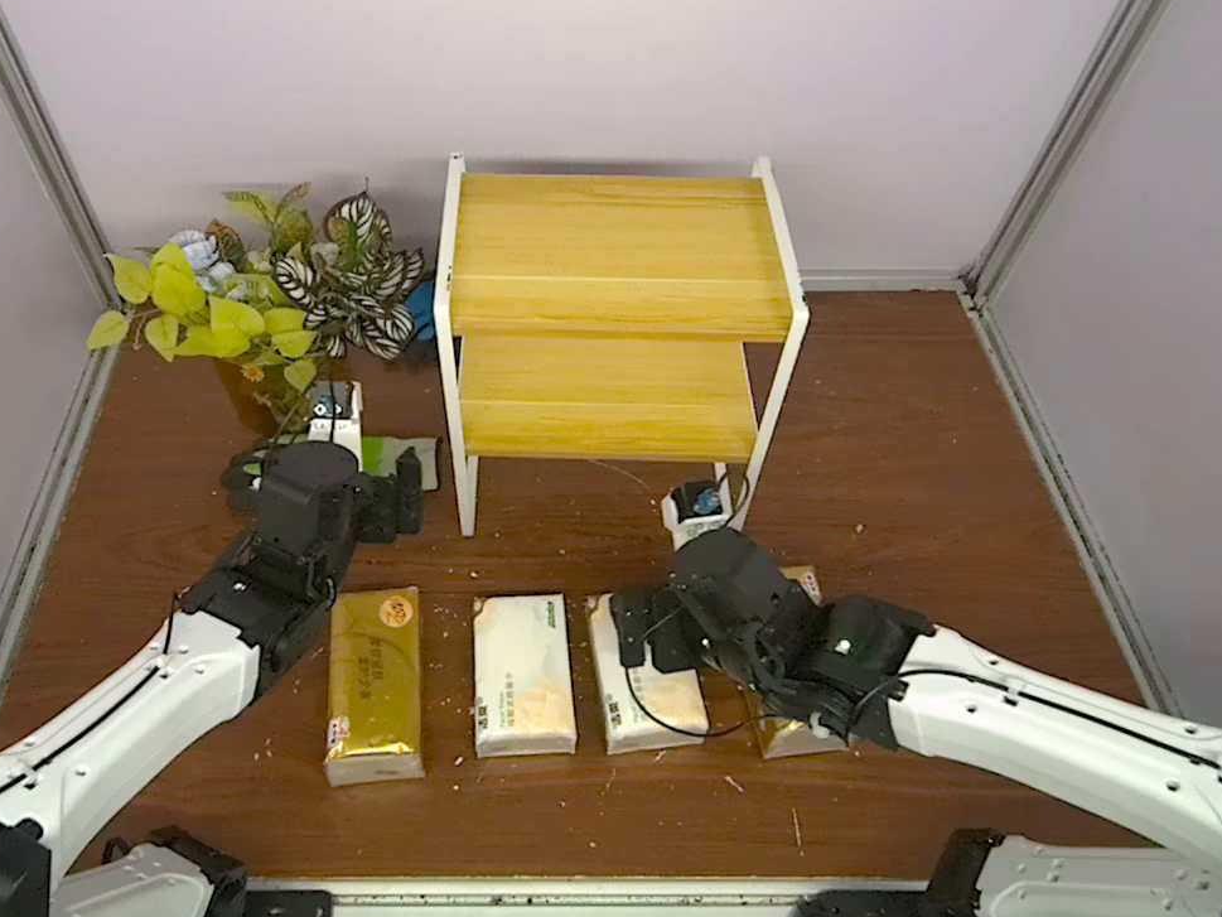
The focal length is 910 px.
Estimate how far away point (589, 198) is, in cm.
84.4
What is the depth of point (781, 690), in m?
0.590
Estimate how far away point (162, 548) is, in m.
0.992
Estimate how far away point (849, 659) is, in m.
0.567
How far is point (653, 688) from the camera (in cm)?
82.7
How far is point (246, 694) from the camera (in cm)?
58.6
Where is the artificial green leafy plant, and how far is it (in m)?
(276, 281), 0.849 m
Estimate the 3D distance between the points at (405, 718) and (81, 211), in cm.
75.4
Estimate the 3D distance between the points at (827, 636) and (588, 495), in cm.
46.2
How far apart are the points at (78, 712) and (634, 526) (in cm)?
63.1
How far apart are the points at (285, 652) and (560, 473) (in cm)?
48.9
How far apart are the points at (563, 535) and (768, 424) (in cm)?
27.9
